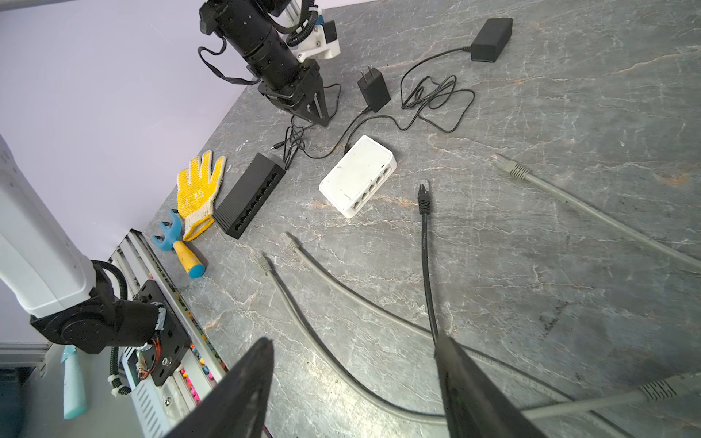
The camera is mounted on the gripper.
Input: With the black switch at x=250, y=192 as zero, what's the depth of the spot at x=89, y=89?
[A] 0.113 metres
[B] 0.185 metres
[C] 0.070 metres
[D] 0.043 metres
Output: [C] 0.070 metres
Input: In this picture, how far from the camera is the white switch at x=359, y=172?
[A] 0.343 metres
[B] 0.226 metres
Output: [A] 0.343 metres
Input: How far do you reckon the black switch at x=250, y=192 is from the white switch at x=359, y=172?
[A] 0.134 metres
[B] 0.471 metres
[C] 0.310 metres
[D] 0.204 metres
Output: [D] 0.204 metres
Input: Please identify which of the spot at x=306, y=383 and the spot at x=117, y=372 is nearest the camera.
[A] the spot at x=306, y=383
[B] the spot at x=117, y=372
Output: [A] the spot at x=306, y=383
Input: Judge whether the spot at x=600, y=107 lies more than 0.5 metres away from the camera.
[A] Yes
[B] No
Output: [B] No
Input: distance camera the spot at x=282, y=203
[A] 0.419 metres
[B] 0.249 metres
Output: [A] 0.419 metres
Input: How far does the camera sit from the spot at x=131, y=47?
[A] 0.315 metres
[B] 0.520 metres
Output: [B] 0.520 metres
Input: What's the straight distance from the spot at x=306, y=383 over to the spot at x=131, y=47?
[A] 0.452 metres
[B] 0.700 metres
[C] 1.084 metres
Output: [B] 0.700 metres
